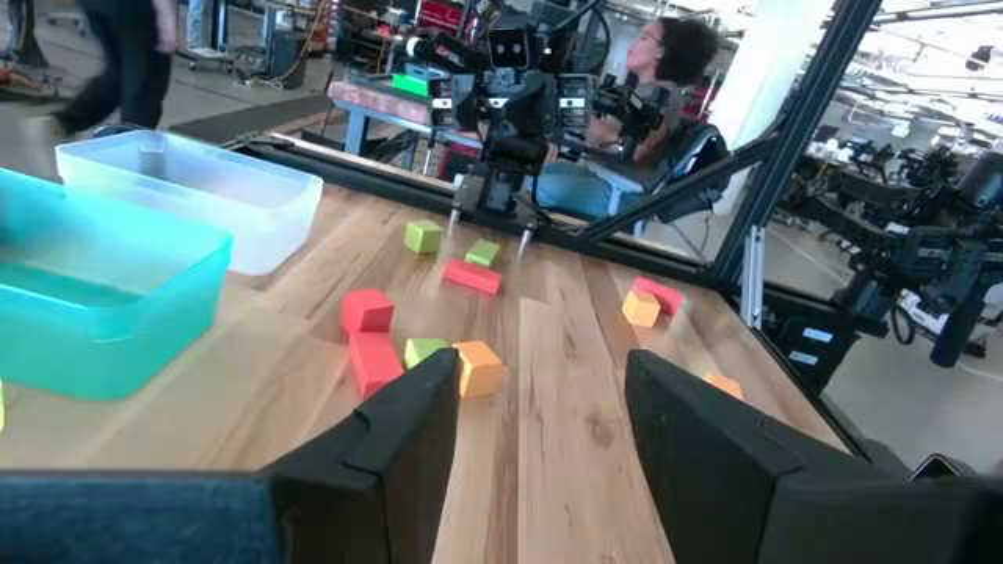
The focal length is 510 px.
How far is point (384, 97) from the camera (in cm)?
175.0
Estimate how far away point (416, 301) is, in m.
0.484
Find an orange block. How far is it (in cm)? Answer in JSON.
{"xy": [481, 376], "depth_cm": 37.3}
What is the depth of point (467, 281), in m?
0.546
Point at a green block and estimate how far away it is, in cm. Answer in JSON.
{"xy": [481, 253], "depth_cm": 61.1}
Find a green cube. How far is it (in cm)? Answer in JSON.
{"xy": [423, 235], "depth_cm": 57.8}
